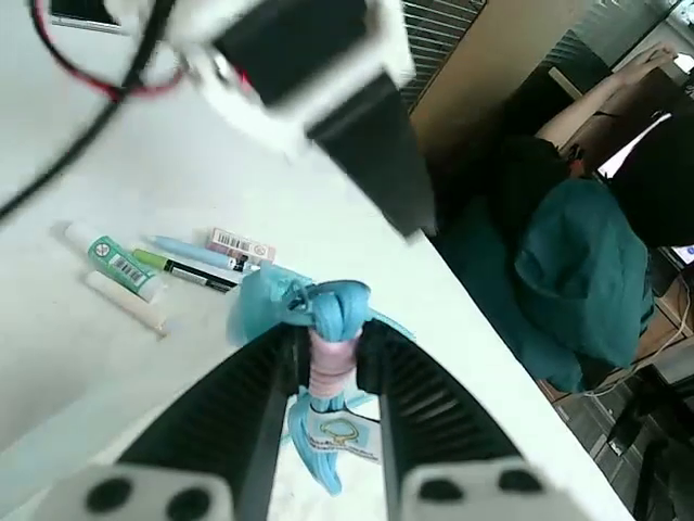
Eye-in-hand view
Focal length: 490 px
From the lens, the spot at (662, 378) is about 205.5 centimeters away.
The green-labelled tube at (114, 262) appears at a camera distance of 36.3 centimeters.
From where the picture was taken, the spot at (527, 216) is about 83.3 centimeters away.
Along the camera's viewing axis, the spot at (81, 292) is 35.5 centimeters out.
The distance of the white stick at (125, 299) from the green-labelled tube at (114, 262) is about 2.9 centimeters.
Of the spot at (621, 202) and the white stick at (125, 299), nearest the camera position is the white stick at (125, 299).
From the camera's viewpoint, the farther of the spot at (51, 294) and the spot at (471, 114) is the spot at (471, 114).
